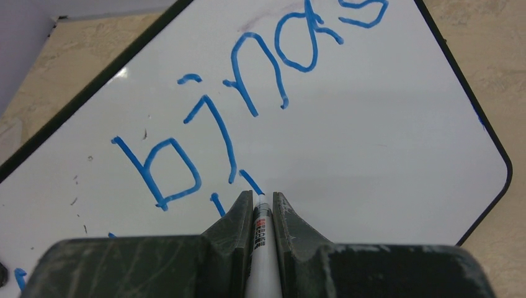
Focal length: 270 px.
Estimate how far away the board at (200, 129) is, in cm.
19.1
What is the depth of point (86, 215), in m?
0.153
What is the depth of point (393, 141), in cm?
21.5
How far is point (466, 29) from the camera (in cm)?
35.2
